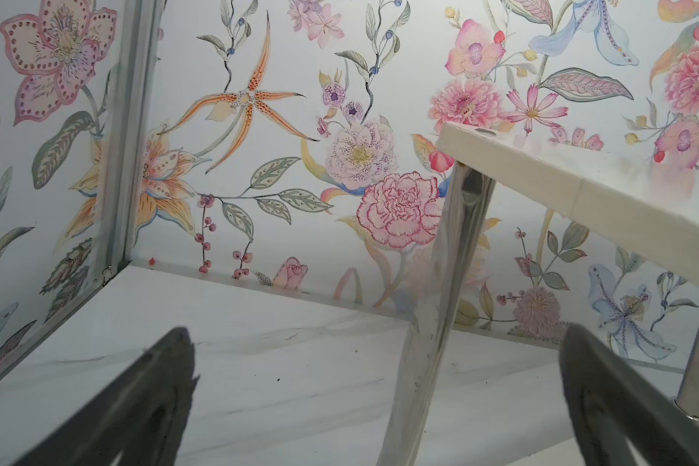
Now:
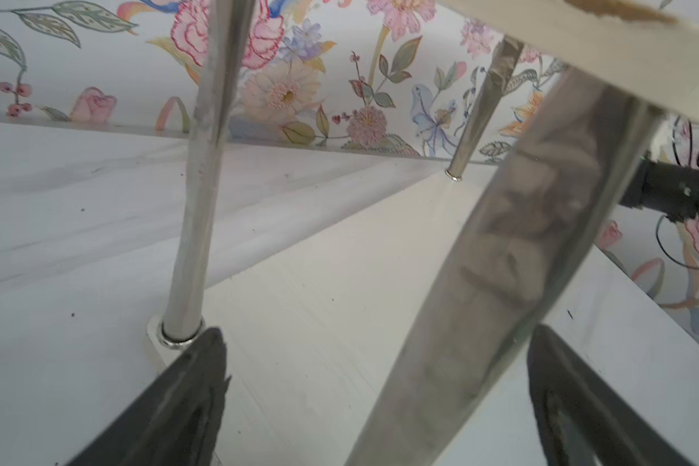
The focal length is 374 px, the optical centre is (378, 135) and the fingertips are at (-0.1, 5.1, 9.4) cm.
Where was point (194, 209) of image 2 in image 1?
[404, 422]
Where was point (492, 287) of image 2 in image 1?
out of view
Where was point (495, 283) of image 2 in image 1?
out of view
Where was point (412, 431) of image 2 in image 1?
out of view
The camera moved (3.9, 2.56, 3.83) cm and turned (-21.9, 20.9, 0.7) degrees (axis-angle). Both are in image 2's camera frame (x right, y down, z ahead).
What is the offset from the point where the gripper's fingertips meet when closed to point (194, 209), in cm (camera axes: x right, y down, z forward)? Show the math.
Match in image 1: (404, 422)
Lens distortion: small
Without the rotation = (404, 422) rotated by (21.9, -20.9, -0.7) degrees = (273, 245)
Shift in x = 273 - 194 = 79 px
Pixels from centre = 273 - 378 = -105 px
Depth = (focal length * move right - pixels from centre * move ahead) / shift = (374 * 3.9 - (-105) * 3.83) / 79 = (1458.6 - (-402.15)) / 79 = 1860.75 / 79 = 23.6 cm
Right of the camera: about -11.6 cm
Down from the camera: about 4.4 cm
Offset = (right, down, depth) - fingertips = (-11.6, 4.4, 23.6) - (-0.1, 5.1, 9.4) = (-11.5, -0.7, 14.2) cm
Between the fingers? no
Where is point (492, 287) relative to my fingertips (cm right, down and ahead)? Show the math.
Match in image 1: out of view, so can't triangulate
Depth: about 12.2 cm
Right of the camera: about 3.7 cm
Down from the camera: about 4.7 cm
Offset = (right, down, depth) - fingertips = (3.7, 4.7, 12.2) - (-0.1, 5.1, 9.4) = (3.8, -0.4, 2.8) cm
Between the fingers? no
